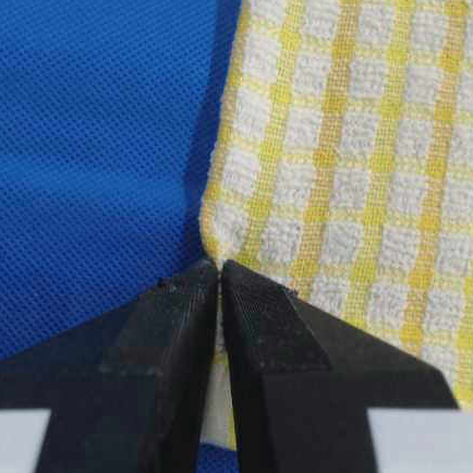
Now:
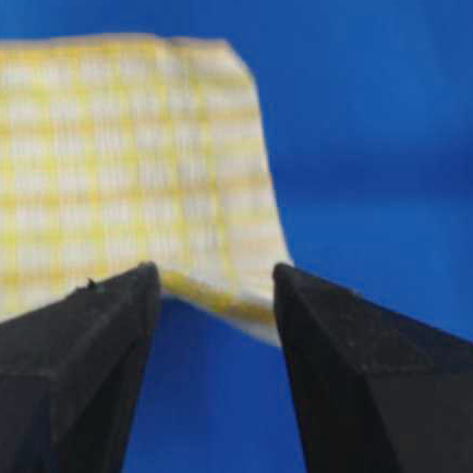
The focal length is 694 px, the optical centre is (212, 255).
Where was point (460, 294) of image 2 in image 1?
out of view
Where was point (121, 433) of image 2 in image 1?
on the gripper
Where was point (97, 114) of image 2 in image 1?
out of view
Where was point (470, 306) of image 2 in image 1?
out of view
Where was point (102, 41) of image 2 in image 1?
out of view
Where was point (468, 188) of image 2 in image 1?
out of view
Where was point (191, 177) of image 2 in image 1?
out of view
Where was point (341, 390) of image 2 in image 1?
on the gripper
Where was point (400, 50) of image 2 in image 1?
out of view
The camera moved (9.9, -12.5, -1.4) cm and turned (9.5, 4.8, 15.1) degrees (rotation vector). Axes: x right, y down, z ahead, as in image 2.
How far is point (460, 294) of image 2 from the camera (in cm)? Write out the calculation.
Match in image 1: out of view, so can't triangulate
Estimated depth ≈ 23.9 cm
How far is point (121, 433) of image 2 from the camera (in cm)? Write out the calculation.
Match in image 1: it moves with the camera, so can't triangulate
Estimated depth ≈ 13.3 cm
